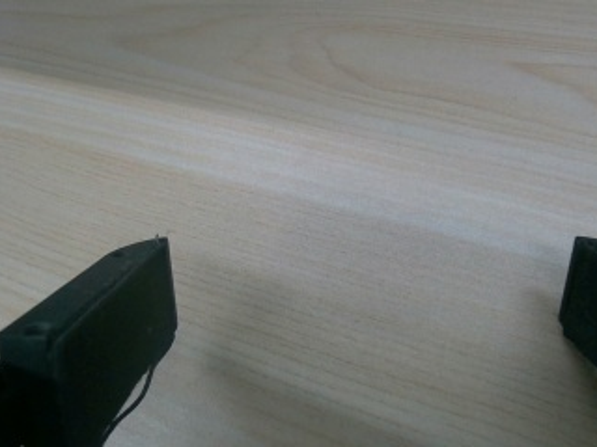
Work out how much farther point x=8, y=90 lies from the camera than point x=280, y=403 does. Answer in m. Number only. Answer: 0.080
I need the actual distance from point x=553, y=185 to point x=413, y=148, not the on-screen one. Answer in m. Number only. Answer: 0.041
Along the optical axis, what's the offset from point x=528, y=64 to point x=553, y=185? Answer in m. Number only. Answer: -0.022
